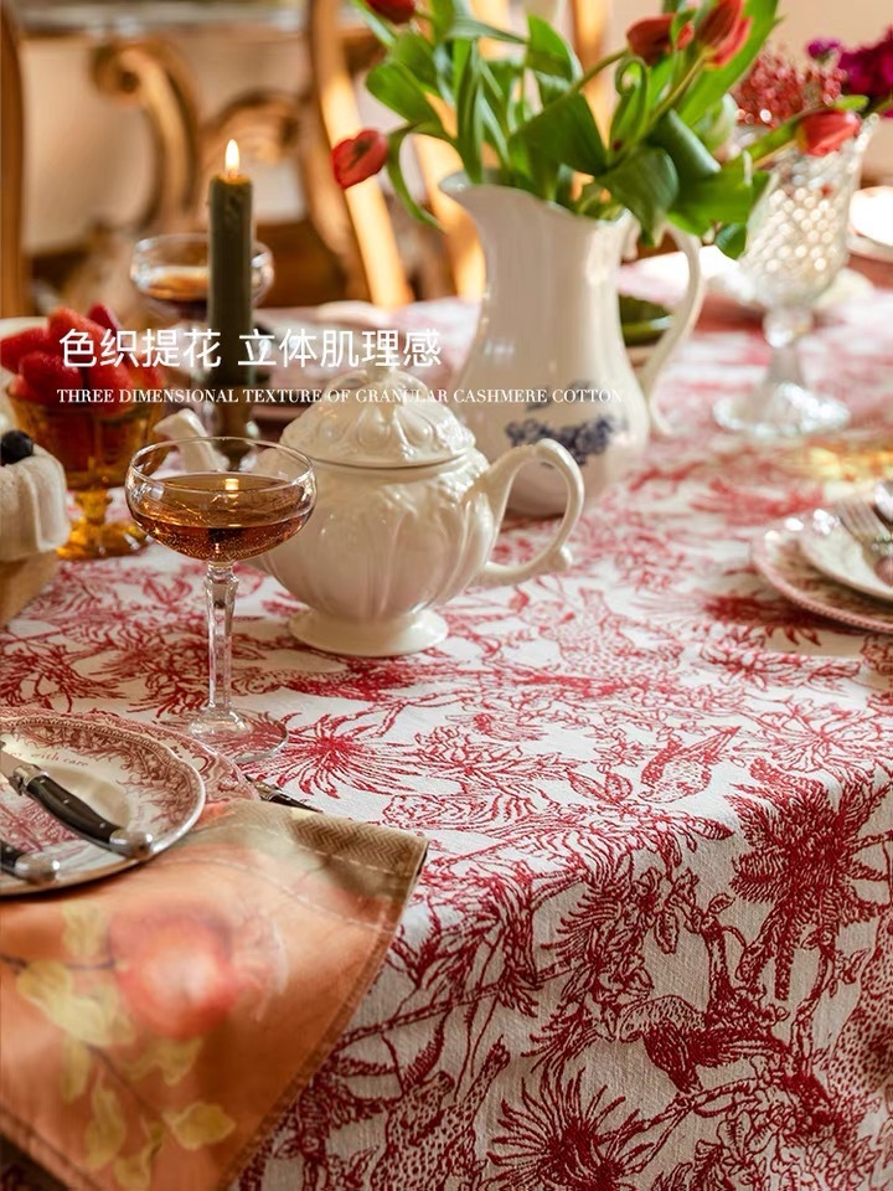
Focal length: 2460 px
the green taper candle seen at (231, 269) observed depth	1.59 metres
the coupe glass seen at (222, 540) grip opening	0.08 metres
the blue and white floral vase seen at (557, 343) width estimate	0.20 metres
